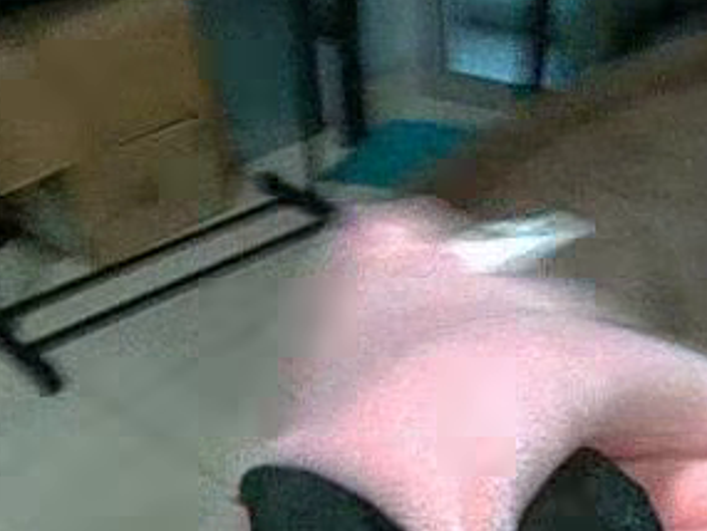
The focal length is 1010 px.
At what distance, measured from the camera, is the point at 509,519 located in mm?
70

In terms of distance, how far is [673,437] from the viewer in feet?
0.325

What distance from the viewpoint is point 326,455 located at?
73 mm

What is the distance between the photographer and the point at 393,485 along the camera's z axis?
2.77 inches

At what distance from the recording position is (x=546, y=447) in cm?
7.7

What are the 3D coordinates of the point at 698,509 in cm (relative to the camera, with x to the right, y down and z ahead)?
(3.4, 2.4, 9.7)

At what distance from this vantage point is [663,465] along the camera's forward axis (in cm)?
10.0

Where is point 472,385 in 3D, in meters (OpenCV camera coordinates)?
(0.010, 0.010, 0.080)

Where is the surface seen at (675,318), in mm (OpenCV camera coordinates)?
(174, 30, 541)

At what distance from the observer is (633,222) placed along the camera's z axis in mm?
542

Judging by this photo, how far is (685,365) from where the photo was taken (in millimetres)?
104

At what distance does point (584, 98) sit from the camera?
58.7cm

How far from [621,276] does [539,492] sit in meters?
0.484
